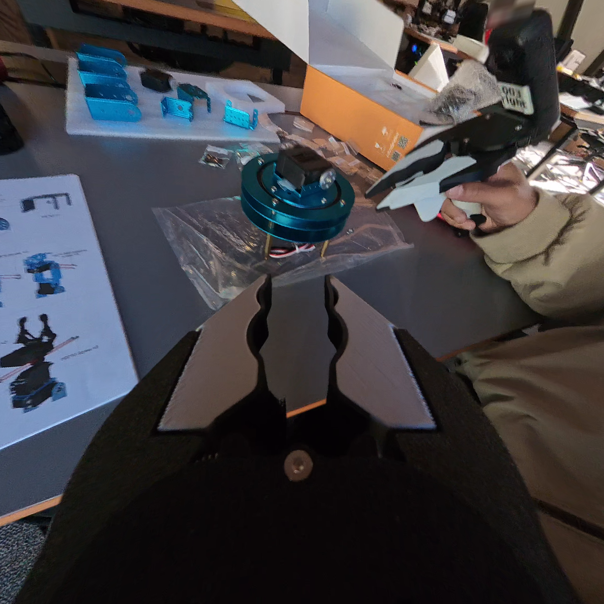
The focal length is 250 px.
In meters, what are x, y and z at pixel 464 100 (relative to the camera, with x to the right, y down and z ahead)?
(0.350, -0.434, 0.545)

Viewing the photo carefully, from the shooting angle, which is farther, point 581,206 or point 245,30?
point 245,30

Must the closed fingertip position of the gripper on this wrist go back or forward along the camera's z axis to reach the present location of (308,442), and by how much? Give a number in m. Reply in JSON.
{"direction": "forward", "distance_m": 0.050}

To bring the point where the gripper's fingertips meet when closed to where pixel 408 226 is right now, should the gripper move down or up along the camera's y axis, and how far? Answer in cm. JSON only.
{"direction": "up", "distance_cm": 10.5}

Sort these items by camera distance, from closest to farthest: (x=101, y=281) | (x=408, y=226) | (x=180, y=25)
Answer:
(x=101, y=281), (x=408, y=226), (x=180, y=25)

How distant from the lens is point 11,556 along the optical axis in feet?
1.96

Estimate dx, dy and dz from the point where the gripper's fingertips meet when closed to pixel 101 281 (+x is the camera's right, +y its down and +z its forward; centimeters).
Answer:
(-18.3, -0.4, 7.9)

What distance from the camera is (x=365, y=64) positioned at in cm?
62.5

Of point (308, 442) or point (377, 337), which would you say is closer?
point (377, 337)

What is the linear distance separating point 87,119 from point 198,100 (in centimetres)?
20.0

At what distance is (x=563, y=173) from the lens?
3.18 meters

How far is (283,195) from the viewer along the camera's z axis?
0.24 m

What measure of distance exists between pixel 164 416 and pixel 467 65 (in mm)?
854

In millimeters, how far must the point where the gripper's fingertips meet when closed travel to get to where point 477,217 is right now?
311

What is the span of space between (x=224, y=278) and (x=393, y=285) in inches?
7.92

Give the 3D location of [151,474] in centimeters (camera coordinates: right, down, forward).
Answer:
(-3.2, 3.6, 5.4)

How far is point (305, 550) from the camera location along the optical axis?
0.135 ft

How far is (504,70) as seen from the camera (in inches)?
9.16

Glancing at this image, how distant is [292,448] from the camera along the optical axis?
200 millimetres

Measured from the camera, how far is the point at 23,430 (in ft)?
0.53

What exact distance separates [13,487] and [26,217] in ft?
0.80

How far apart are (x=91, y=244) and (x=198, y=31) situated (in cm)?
126.7

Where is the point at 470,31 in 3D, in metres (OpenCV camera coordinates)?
(2.092, -3.368, 3.153)

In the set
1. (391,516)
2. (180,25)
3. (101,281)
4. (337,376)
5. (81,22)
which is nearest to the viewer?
(391,516)

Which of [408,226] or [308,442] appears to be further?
[408,226]

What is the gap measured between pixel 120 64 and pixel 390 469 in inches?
29.30

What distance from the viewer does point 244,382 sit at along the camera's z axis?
0.07 metres
